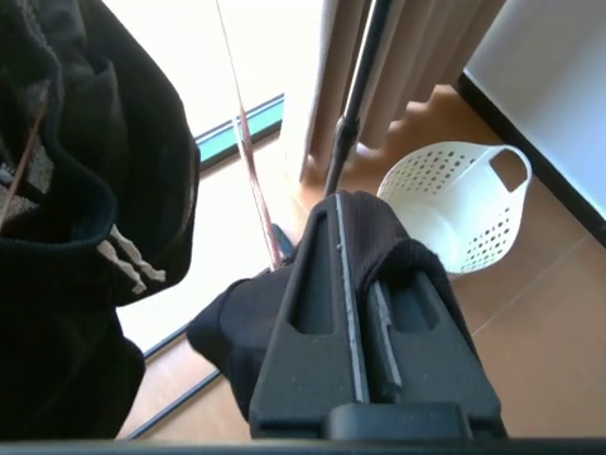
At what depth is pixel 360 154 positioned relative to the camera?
4.909 ft

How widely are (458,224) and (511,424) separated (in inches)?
23.55

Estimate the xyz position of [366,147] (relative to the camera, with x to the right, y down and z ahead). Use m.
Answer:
(0.223, -0.279, 1.423)

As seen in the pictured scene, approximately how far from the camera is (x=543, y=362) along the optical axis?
1.222 m

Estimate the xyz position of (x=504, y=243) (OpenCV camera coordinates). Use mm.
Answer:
(540, 42, 1077)

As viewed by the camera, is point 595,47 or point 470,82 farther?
point 470,82

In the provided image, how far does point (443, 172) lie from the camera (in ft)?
3.991

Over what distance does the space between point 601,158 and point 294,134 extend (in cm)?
97.2

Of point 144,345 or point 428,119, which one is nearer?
point 144,345

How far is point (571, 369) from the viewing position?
121.2cm

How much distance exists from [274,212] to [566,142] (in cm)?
99.8

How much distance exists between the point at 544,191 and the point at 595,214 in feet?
0.608

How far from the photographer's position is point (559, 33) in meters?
1.174

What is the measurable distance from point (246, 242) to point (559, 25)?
3.746 ft

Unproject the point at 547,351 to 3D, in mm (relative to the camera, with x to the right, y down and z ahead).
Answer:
(758, 386, 1235)

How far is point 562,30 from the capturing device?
116.3 centimetres

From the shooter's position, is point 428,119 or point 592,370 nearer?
point 592,370

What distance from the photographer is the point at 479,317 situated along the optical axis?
50.28 inches

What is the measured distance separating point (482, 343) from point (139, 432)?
1.018 m

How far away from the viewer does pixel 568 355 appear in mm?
1230

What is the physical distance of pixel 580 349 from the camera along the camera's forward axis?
1.237m
